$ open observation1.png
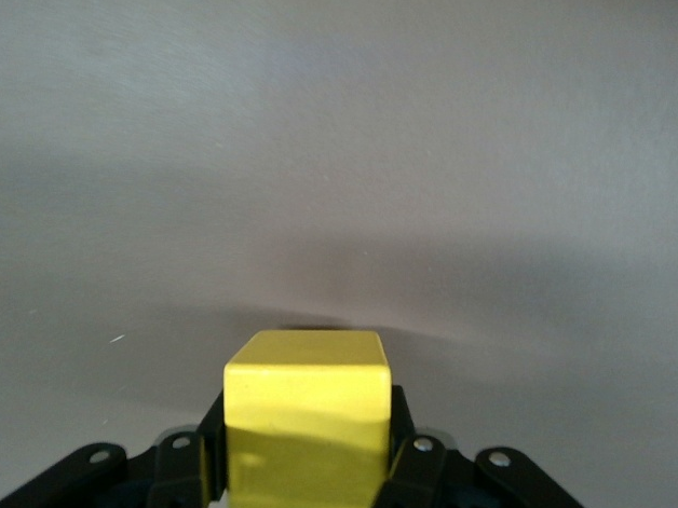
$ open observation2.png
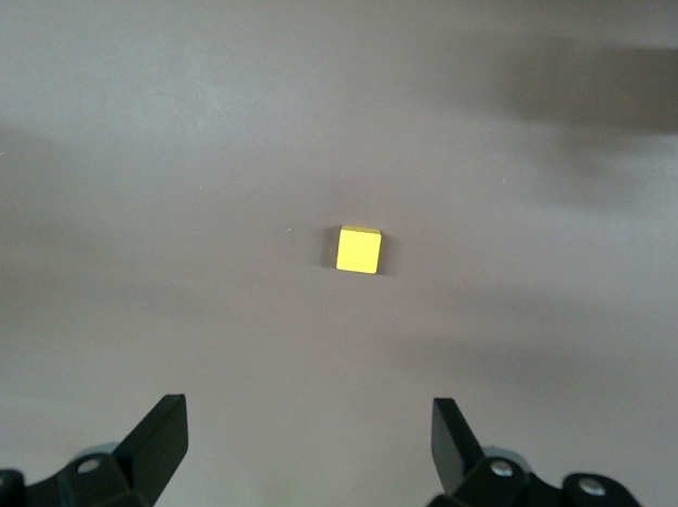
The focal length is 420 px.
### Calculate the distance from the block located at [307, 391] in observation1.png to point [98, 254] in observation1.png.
11.9 cm

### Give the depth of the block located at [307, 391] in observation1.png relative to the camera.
12.5 cm

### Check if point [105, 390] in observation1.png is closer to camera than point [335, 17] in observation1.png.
no

